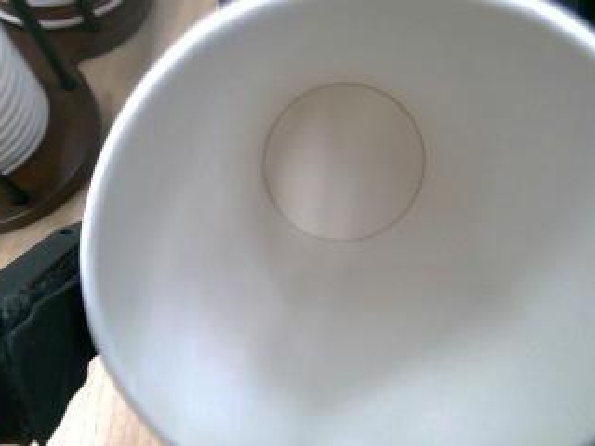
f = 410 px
Q: How far from the camera would you say the surface at (30, 125) is? A rough figure will do.
A: ~0.18 metres
Q: Is the surface at (64, 118) at a shallower depth than the surface at (101, 400)? (yes/no)
A: no
Q: I'd like the distance from the camera to the surface at (119, 404). A rough figure will do.
A: ~0.17 metres
Q: Compare the depth of the surface at (17, 218) and the surface at (118, 36). Which is farther?
A: the surface at (118, 36)
Q: depth from camera for the surface at (49, 118)
A rough figure will do.
A: ~0.19 metres
